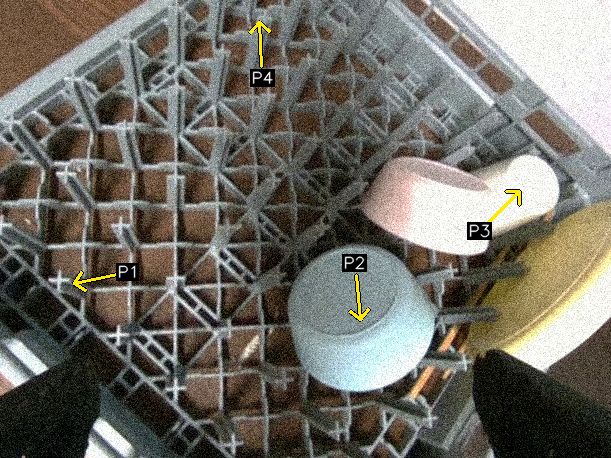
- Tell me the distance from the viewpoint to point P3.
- roughly 38.1 centimetres
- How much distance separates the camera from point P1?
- roughly 33.6 centimetres
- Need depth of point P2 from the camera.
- roughly 30.1 centimetres
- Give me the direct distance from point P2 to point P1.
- roughly 23.8 centimetres
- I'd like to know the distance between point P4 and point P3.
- roughly 30.2 centimetres
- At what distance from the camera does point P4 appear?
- roughly 42.2 centimetres
